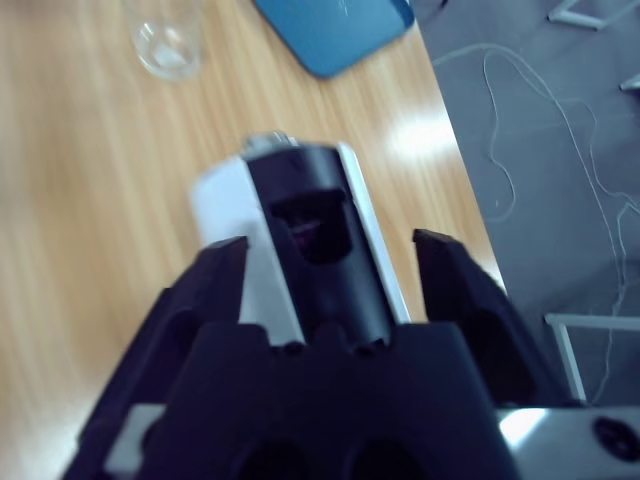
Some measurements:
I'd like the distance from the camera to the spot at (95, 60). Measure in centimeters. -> The depth is 31.0 cm.
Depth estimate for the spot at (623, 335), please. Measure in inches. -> I'd estimate 72.9 in.
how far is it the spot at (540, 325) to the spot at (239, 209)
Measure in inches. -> Around 75.1 in, point to point.
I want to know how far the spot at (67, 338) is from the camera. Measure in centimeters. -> The depth is 27.4 cm.
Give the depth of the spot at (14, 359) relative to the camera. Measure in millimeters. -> It's 256 mm away.
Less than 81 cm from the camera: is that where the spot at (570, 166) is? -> no
